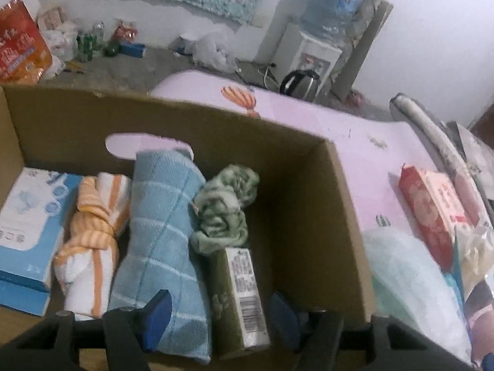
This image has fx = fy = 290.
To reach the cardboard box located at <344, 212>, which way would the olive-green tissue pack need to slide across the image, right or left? right
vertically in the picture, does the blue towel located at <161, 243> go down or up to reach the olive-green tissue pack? down
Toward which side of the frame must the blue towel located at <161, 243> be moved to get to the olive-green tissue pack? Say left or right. right
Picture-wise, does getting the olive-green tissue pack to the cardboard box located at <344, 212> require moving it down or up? up
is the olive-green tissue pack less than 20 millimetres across no
